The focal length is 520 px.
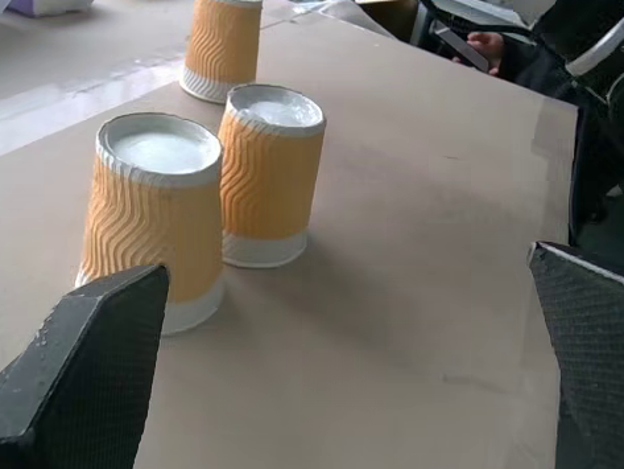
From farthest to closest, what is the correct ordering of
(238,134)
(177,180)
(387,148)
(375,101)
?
(375,101), (387,148), (238,134), (177,180)

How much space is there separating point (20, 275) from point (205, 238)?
0.320ft

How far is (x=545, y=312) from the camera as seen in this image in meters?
0.093

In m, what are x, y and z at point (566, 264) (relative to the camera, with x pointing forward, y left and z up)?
(0.090, -0.044, -0.005)

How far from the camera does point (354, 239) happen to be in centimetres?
34.3

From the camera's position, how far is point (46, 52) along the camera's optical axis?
45.8cm

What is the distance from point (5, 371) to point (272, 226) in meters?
0.230

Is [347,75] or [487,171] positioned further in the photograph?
[347,75]

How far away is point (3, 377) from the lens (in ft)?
0.205

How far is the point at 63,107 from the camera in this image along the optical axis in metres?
0.391

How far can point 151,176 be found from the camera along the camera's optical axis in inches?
8.15

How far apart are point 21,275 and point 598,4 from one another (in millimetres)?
373

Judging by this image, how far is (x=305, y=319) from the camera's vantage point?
27.6 centimetres

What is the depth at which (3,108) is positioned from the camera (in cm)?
37.1

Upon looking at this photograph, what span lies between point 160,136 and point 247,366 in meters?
0.112

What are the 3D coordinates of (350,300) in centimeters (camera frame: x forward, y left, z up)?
(29.5, -2.1, -3.7)

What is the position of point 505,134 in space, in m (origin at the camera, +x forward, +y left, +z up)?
(0.544, -0.200, 0.104)

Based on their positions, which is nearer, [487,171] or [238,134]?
[238,134]

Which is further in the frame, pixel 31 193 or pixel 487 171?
pixel 487 171

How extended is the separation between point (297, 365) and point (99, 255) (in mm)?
104

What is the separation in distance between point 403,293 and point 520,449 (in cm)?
10.4

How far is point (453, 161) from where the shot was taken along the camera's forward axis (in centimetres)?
46.7

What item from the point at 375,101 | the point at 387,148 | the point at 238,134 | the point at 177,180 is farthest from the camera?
the point at 375,101
